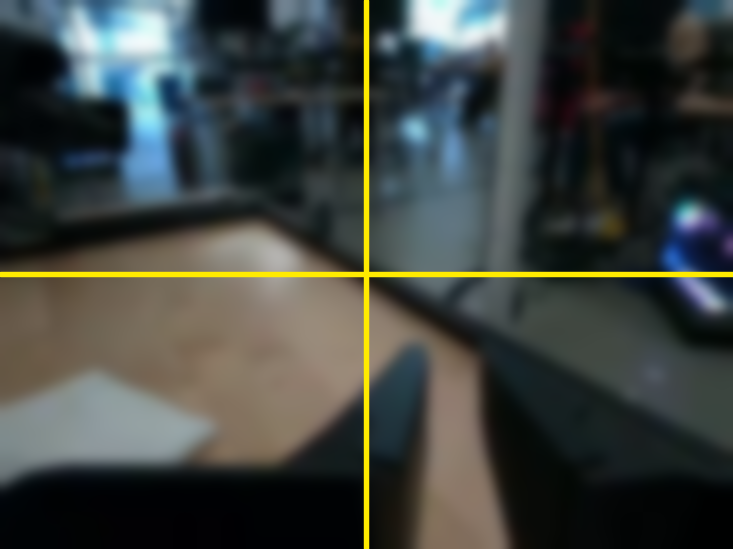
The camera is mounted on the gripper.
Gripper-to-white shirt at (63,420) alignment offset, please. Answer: Left: 254 millimeters, down: 163 millimeters
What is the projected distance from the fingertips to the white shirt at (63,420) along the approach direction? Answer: 190 millimeters
